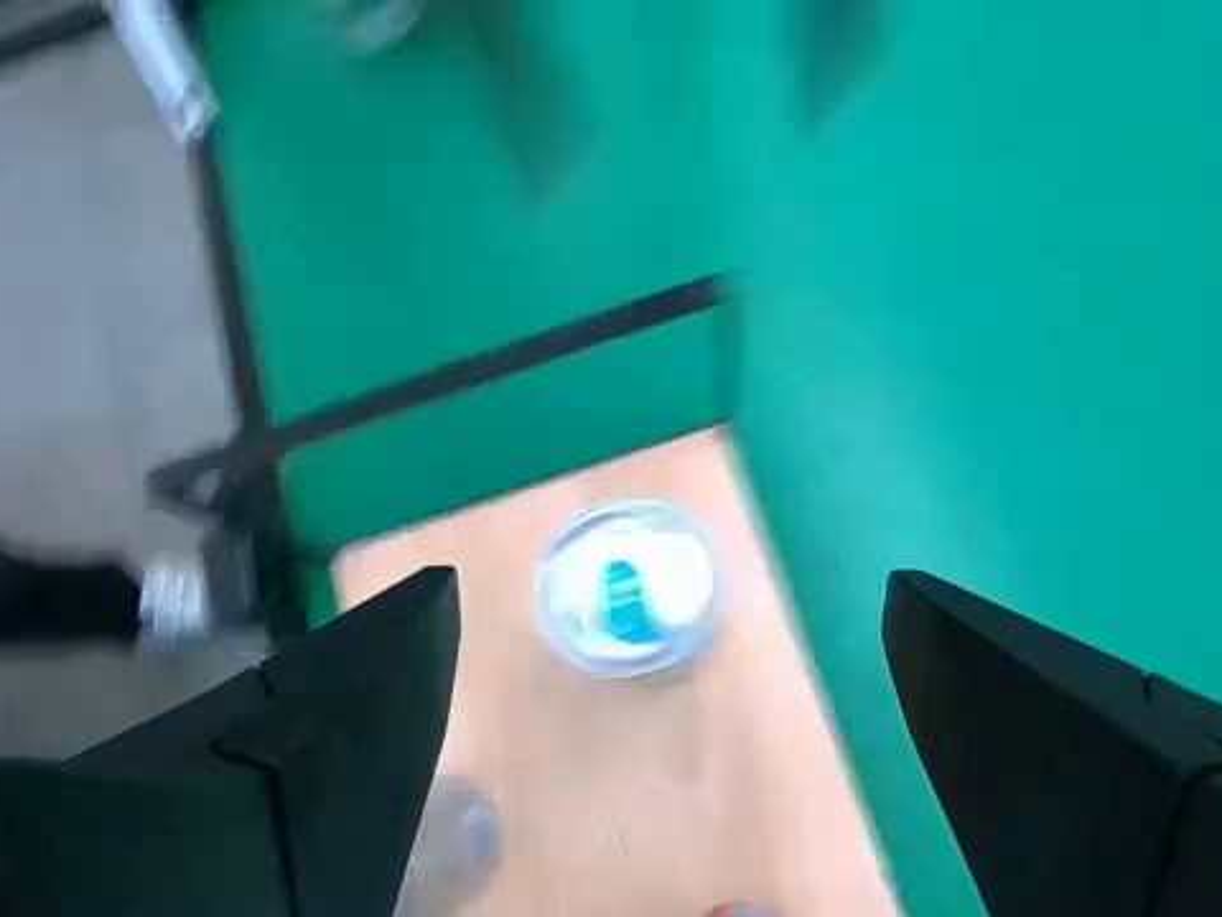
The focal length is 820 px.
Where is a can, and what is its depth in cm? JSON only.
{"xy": [627, 582], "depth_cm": 23.9}
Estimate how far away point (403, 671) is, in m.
0.08
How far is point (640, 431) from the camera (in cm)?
43.8
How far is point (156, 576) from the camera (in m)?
1.26
